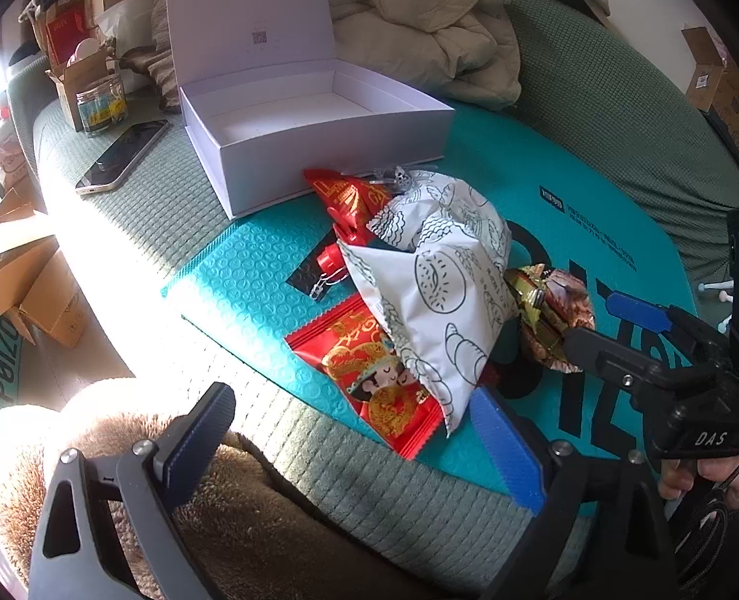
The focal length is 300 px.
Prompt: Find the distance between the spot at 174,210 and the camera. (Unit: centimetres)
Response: 19.5 centimetres

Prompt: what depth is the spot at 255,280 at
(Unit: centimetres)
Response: 17.3 centimetres

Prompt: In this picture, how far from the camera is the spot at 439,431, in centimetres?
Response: 14.6 centimetres

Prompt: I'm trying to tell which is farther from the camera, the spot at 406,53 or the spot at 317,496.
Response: the spot at 406,53

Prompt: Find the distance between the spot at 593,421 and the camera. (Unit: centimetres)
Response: 16.4 centimetres

